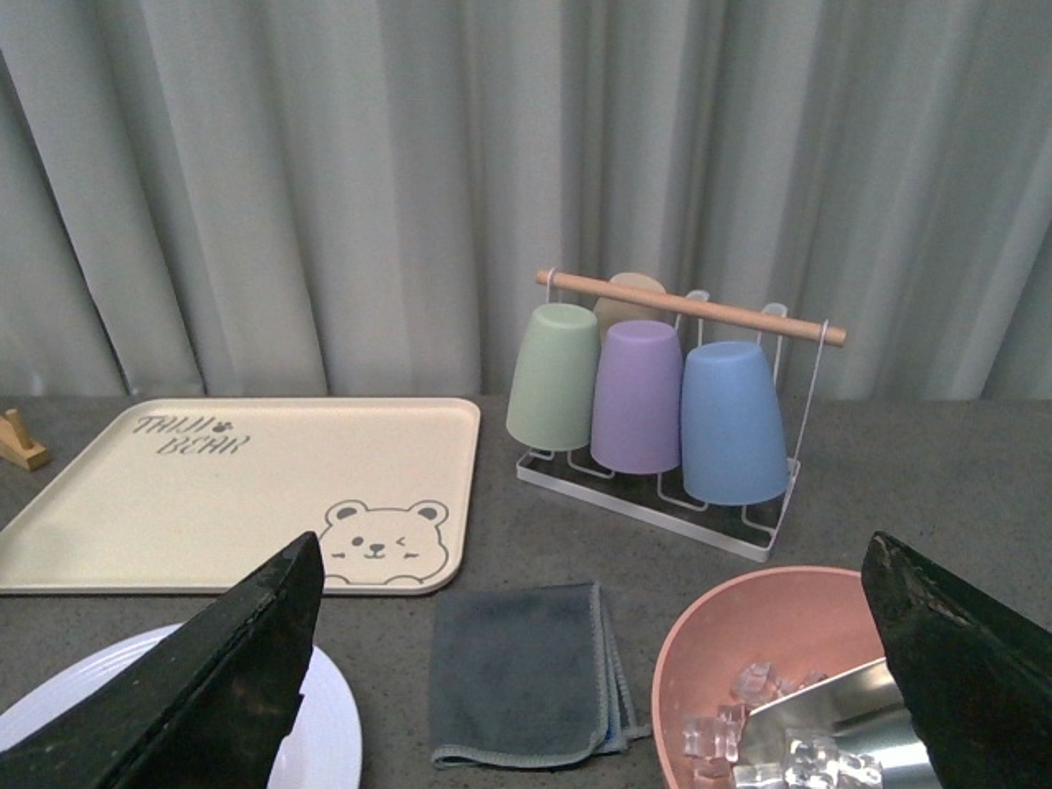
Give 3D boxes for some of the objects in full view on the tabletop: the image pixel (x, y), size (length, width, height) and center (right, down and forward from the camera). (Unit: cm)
- dark gray cloth: [528, 678]; [12.6, 12.4, 1.6]; [0.1, 18.0, 42.3] cm

